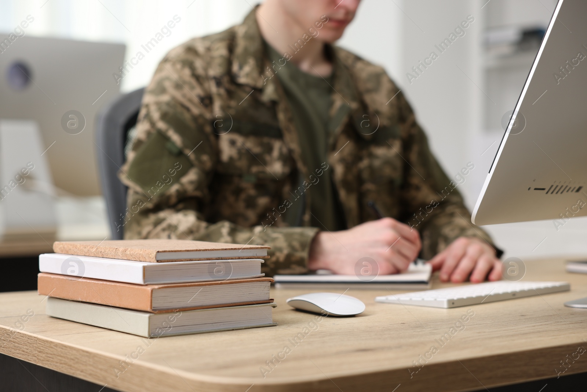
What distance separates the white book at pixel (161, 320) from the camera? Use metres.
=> 0.943m.
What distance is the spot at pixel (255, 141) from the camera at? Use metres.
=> 1.733m.
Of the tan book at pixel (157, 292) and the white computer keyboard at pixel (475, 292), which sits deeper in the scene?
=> The white computer keyboard.
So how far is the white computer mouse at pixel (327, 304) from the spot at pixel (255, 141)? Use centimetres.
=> 71.3cm.
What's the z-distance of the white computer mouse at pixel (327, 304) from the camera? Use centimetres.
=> 106.7cm.
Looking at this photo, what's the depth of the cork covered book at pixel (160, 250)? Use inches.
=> 37.5in.
